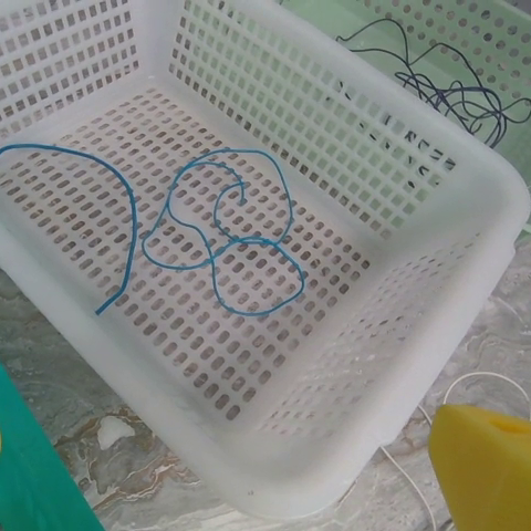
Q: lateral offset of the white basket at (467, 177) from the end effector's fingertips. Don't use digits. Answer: right by one hundred sixty-five millimetres
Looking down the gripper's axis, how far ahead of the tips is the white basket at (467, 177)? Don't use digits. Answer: two hundred nine millimetres
